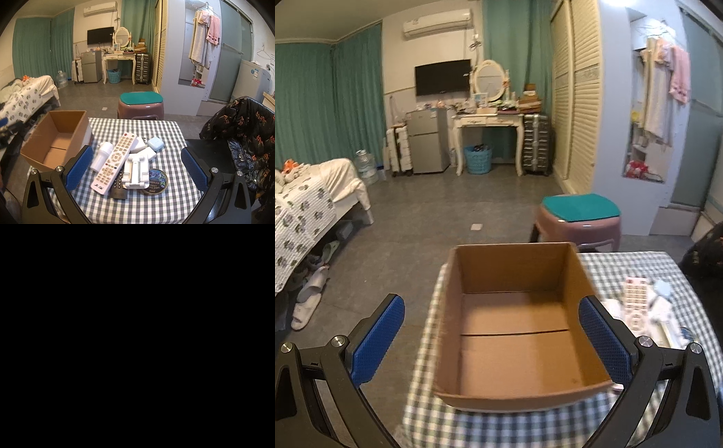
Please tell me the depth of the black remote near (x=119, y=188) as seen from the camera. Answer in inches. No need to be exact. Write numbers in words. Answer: nine inches
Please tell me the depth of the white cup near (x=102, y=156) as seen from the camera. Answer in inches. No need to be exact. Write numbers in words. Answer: eleven inches
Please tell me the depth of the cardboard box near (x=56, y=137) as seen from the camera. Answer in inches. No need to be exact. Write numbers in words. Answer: fourteen inches
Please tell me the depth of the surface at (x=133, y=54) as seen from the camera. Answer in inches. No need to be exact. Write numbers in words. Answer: eighty-one inches
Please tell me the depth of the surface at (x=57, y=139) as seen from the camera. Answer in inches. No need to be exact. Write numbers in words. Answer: fourteen inches
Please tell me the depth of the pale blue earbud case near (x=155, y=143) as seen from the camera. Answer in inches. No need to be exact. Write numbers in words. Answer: fourteen inches
